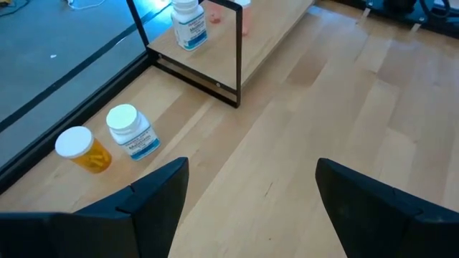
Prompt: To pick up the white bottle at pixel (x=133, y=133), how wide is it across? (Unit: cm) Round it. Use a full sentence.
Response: From the image, the width of the white bottle at pixel (x=133, y=133) is estimated at 5cm.

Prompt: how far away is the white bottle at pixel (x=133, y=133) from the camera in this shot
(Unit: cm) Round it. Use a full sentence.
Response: By my estimate, the white bottle at pixel (x=133, y=133) is 30cm from the camera.

